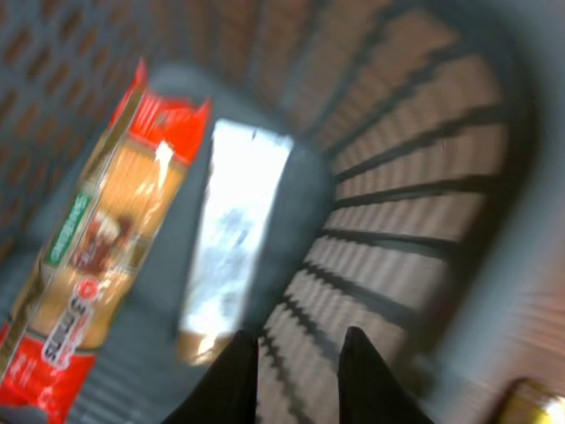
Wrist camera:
range to pixel (337, 110): 0.29 m
pixel (460, 225) depth estimate: 0.17 m
pixel (413, 191) camera distance: 0.23 m
distance pixel (337, 110) to pixel (78, 344): 0.29 m
